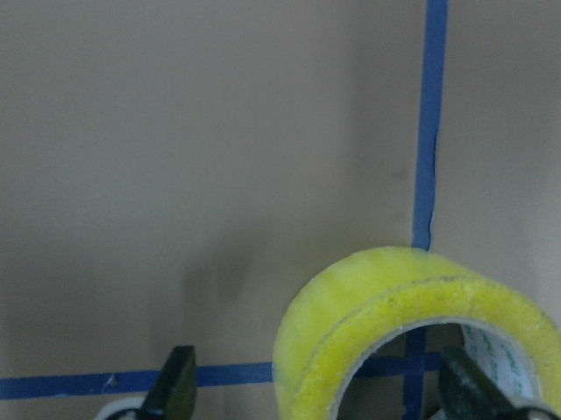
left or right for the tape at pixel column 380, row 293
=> right
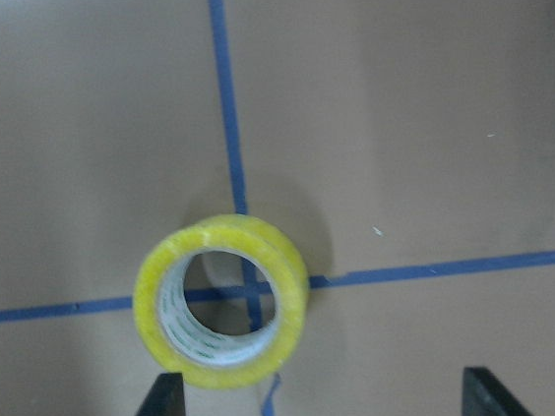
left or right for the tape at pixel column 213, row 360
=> left
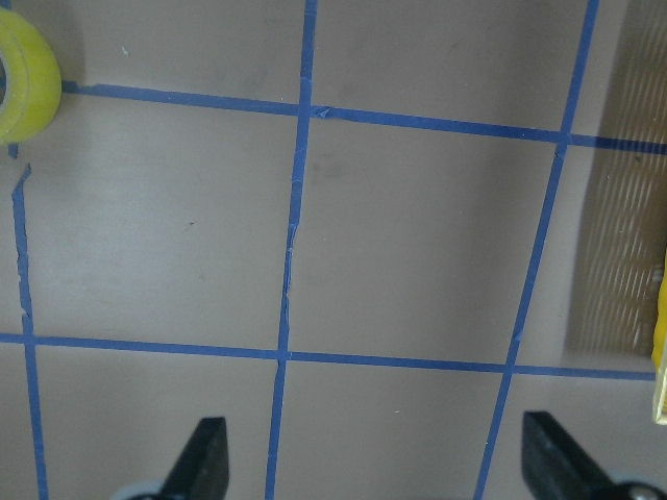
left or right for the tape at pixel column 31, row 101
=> left
